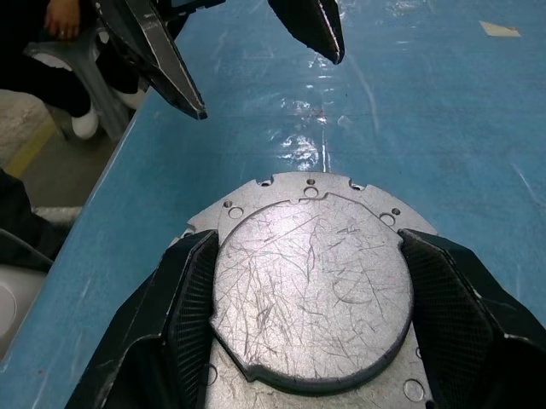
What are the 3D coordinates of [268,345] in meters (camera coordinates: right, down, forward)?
(0.000, 0.031, 0.076)

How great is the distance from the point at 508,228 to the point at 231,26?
0.29 metres

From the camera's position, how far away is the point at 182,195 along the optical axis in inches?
7.61

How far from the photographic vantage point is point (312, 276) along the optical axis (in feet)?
0.29

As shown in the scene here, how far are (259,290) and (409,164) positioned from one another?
0.14 meters

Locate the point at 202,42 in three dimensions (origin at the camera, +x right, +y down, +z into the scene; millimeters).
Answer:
(-61, -152, 303)

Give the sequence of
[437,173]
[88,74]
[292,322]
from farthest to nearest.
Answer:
1. [88,74]
2. [437,173]
3. [292,322]

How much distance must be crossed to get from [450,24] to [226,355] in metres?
0.35

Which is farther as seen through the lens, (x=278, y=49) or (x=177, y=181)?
(x=278, y=49)

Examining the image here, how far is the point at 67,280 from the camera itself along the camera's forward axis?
16.0cm

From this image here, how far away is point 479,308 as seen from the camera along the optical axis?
64mm

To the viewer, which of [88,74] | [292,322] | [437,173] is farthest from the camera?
[88,74]

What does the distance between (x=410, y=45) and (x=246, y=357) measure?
0.963 feet

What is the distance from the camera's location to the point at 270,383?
73 millimetres

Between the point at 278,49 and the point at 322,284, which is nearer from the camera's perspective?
the point at 322,284

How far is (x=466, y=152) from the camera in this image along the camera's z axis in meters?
0.19

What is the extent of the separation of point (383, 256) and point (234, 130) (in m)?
0.16

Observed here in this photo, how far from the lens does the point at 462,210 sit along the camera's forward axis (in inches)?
6.36

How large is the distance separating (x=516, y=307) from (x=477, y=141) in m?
0.16

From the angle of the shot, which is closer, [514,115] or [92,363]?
[92,363]

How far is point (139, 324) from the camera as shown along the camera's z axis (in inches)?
2.48

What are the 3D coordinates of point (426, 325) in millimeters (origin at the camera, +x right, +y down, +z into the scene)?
(38, 28, 81)

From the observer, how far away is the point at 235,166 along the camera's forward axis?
205mm
